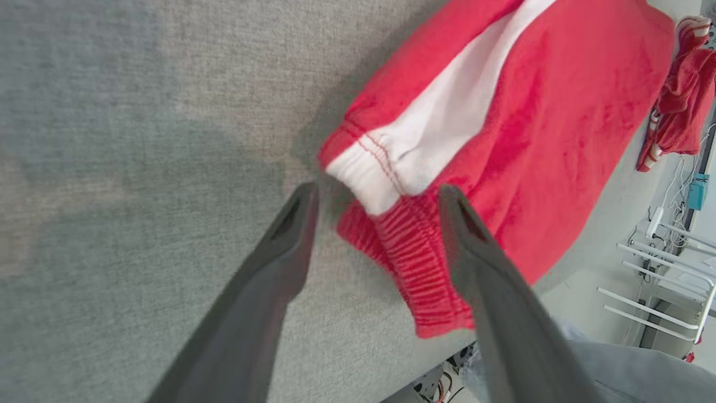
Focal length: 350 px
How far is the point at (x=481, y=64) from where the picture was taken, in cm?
Maybe 13.7 centimetres.
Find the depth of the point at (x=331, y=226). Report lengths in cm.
The point at (x=331, y=226) sits about 15.4 centimetres away.
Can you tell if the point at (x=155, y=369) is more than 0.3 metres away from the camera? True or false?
False
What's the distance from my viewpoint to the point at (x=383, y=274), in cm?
18.9 centimetres or so.
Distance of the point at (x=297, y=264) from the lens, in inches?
Around 3.3 inches.
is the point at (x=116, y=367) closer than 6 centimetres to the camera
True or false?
False
